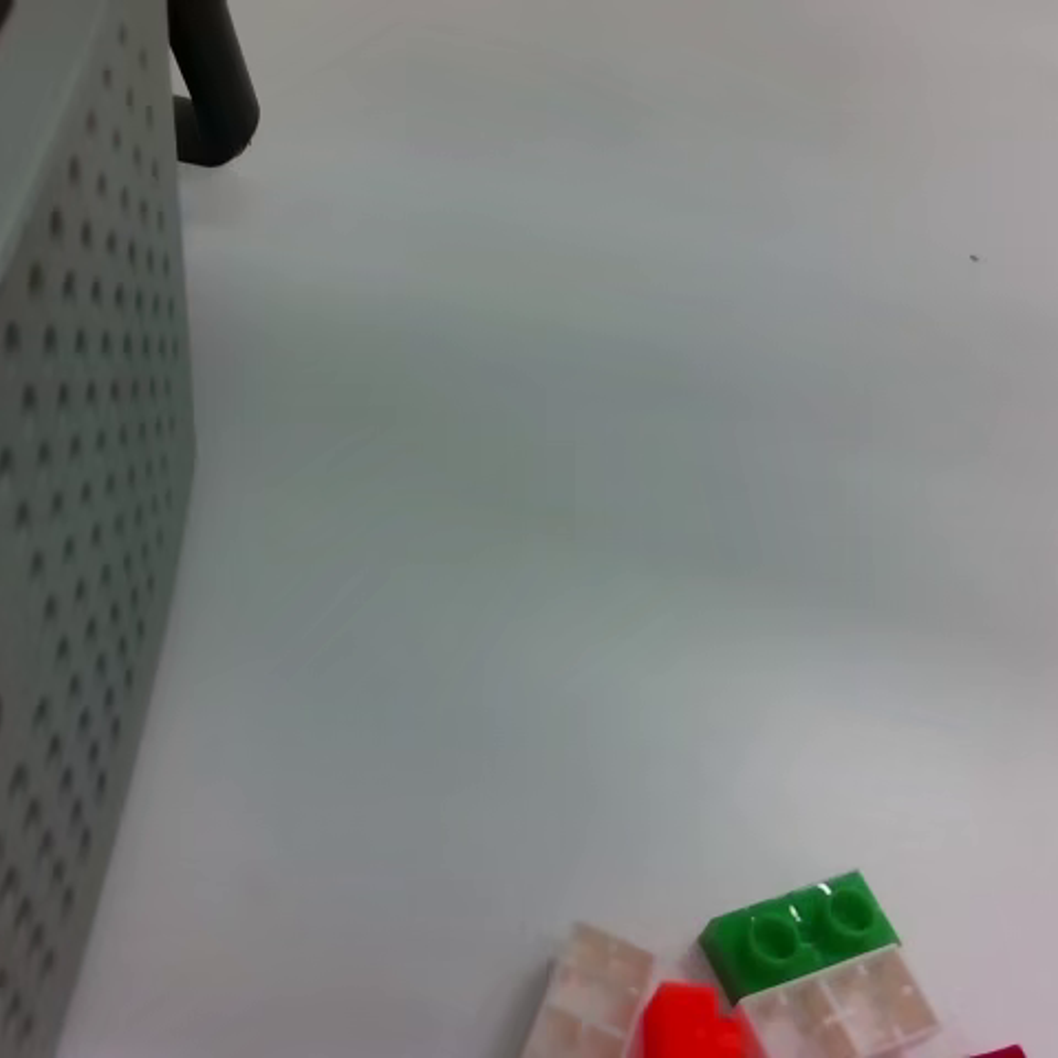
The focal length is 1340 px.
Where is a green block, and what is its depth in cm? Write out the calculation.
Position in the image: (774, 942)
Edges: (711, 965), (878, 903)
Size in pixels = √((878 − 711)² + (965 − 903)²) = 178 px
Actual size ≈ 3.1 cm
Depth = focal length × actual size ÷ size in pixels = 1340 × 3.1 ÷ 178 = 23.3 cm
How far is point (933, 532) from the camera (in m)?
0.306
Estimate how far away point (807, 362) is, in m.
0.337
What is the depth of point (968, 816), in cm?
26.4
